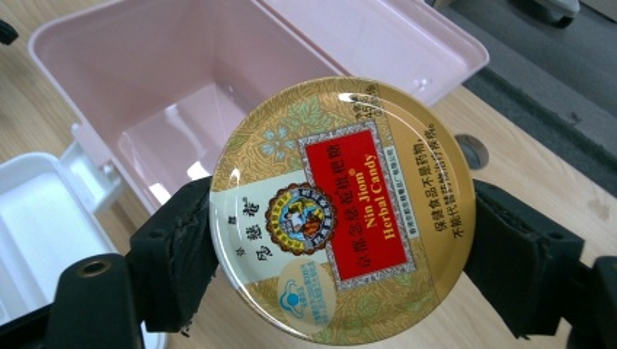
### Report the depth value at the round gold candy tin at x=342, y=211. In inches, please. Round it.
Around 3 inches.

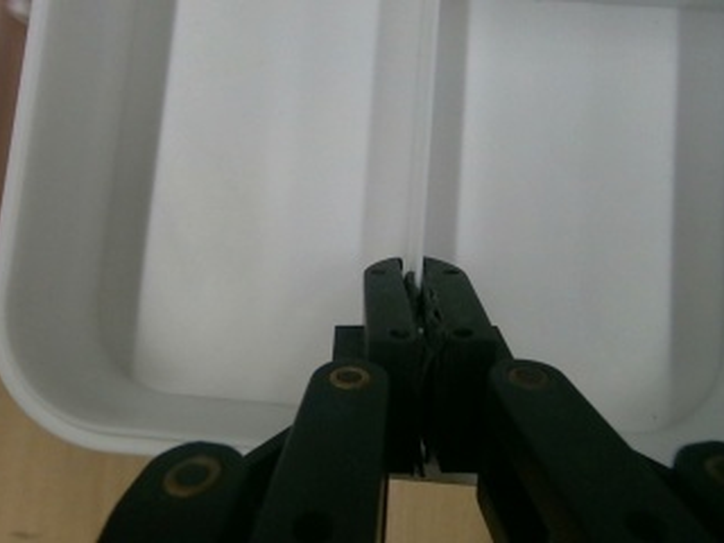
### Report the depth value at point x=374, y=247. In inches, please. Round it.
Around 8 inches.

